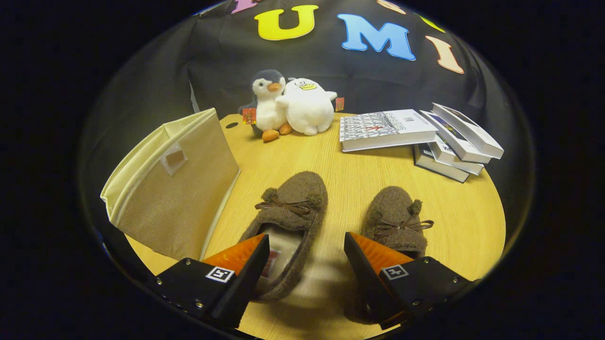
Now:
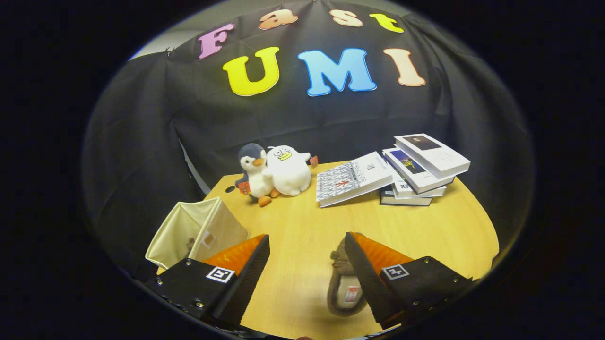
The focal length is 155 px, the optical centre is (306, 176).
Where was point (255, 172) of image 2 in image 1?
[267, 98]
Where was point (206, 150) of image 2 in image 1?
[215, 90]
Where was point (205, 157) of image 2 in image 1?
[213, 97]
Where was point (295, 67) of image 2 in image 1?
[332, 23]
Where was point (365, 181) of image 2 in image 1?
[405, 130]
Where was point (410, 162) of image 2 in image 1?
[451, 128]
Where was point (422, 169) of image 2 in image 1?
[464, 138]
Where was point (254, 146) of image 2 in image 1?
[273, 71]
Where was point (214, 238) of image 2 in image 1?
[185, 159]
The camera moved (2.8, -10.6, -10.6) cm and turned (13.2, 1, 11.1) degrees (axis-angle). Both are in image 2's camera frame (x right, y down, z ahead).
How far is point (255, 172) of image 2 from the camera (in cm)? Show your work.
Match in image 1: (267, 98)
Lens distortion: too large to triangulate
Estimated depth: about 50.5 cm
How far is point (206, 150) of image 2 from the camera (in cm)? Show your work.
Match in image 1: (215, 90)
Lens distortion: too large to triangulate
Estimated depth: about 84.4 cm
